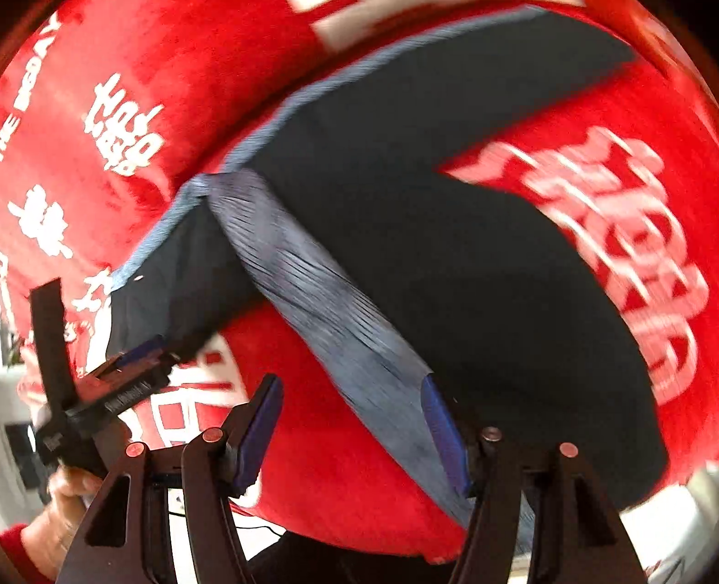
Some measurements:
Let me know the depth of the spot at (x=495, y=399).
Roughly 13.5 centimeters
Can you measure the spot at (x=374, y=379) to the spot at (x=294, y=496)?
Roughly 12.8 centimeters
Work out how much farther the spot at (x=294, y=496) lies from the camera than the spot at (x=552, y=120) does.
Roughly 4.0 centimeters
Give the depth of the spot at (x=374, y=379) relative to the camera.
Roughly 15.3 centimeters
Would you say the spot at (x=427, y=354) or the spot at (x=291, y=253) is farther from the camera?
The spot at (x=291, y=253)
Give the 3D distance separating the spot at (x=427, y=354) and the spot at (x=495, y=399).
Roughly 4.7 centimeters
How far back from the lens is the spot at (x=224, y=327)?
Roughly 22.6 centimeters
